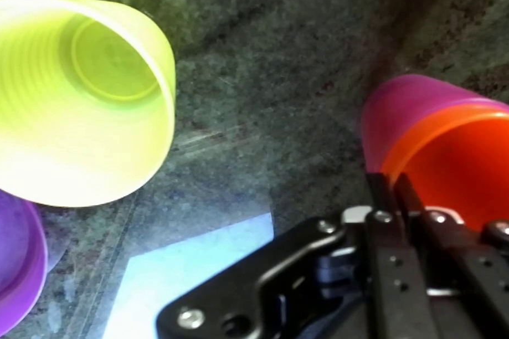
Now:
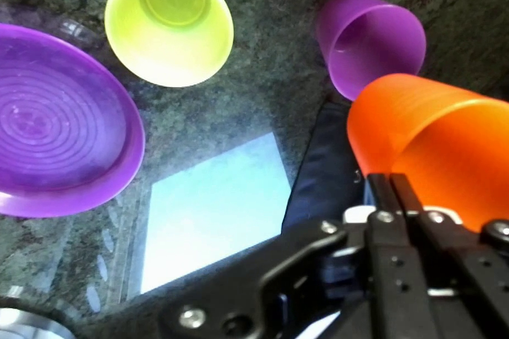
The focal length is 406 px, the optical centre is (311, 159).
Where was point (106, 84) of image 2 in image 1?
hidden
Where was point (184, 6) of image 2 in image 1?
[131, 73]
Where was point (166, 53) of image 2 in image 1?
[80, 142]
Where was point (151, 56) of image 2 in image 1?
[45, 146]
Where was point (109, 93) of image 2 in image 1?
hidden
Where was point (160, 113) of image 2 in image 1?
[84, 221]
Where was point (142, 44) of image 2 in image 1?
[36, 125]
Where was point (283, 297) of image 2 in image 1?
on the gripper
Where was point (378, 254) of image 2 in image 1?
on the gripper
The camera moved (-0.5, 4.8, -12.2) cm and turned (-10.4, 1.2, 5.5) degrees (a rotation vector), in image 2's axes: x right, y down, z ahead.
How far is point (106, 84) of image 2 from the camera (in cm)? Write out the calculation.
Match in image 1: hidden, so can't triangulate
Depth by eye ≈ 34.7 cm
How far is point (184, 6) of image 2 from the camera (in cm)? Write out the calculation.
Match in image 1: (131, 73)
Lens distortion: small
With the camera's turn undone = (131, 73) rotated by (10.4, -1.2, -5.5) degrees = (99, 11)
Parallax in x = 99 − 184 = -85 px
Pixels from centre = 99 − 311 = -212 px
Depth = (focal length × move right − pixels from centre × move ahead) ÷ parallax = (406 × (-0.5) − (-212) × (-12.2)) ÷ (-85) = (-203 − 2586.4) ÷ (-85) = -2789.4 ÷ (-85) = 32.8 cm
